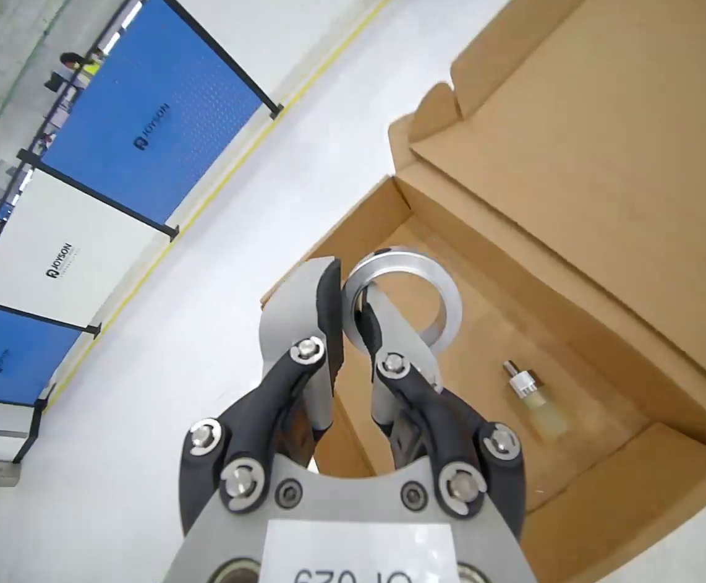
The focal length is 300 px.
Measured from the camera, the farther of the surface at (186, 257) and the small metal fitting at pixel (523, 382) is the surface at (186, 257).
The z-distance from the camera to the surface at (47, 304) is 2.6 meters.
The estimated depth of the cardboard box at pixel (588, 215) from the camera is 0.2 meters.
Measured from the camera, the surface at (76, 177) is 2.2 meters away.
